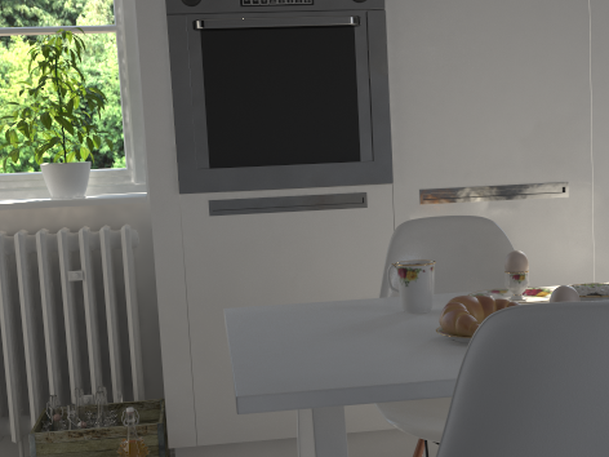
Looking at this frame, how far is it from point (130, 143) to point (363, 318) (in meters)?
1.95

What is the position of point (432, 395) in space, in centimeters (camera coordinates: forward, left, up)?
(158, -18, -23)

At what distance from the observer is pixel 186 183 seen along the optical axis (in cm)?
326

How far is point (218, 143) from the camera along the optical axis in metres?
3.27

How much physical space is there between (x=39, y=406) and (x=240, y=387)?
7.33 ft

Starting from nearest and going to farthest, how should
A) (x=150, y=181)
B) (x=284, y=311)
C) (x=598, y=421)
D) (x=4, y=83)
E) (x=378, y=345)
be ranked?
(x=598, y=421) → (x=378, y=345) → (x=284, y=311) → (x=150, y=181) → (x=4, y=83)

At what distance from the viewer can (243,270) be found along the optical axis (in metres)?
3.30

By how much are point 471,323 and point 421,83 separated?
1603 mm

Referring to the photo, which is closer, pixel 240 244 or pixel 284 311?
pixel 284 311

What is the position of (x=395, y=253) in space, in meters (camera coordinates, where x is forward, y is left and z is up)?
(2.62, -0.21, -0.06)

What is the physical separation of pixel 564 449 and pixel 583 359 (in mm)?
127

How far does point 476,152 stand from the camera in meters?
3.34

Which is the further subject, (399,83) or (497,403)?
(399,83)

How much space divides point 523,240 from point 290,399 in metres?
1.94

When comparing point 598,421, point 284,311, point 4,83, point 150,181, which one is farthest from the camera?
point 4,83

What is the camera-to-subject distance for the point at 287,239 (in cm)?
331

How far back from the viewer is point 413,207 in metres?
3.33

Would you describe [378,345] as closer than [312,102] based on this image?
Yes

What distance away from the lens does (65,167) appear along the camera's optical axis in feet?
12.1

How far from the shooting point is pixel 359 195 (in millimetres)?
3315

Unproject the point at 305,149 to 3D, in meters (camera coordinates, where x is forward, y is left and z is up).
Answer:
(3.29, 0.00, 0.22)

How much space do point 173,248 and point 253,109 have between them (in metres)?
0.45

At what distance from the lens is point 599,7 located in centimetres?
334
